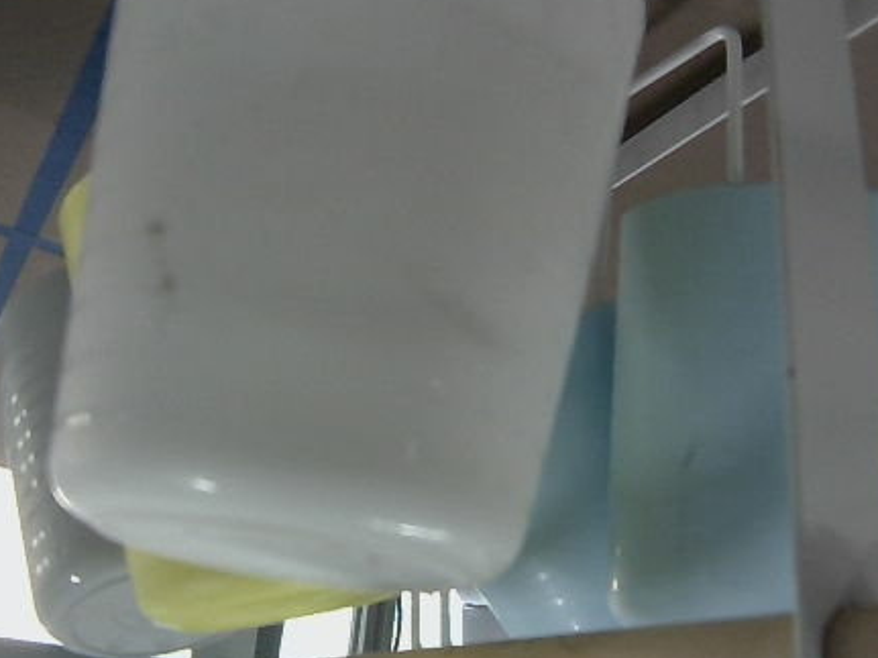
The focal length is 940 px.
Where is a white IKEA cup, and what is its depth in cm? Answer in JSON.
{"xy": [373, 53], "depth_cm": 12.5}
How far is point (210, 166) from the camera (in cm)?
12.5
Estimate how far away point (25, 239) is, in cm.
39.2
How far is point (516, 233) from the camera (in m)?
0.132
